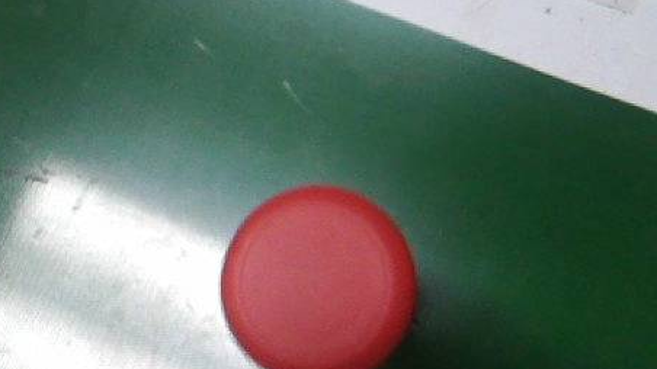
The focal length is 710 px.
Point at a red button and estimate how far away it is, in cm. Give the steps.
Position in the image: (319, 268)
Edge pixels: (221, 285), (414, 285)
Apparent size = 414 - 221 = 193 px
Physical size ≈ 3.6 cm
Distance from the camera = focal length · physical size / apparent size = 710 · 3.6 / 193 = 13.2 cm
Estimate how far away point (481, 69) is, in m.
0.214
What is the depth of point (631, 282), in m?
0.202
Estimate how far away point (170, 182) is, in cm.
21.9
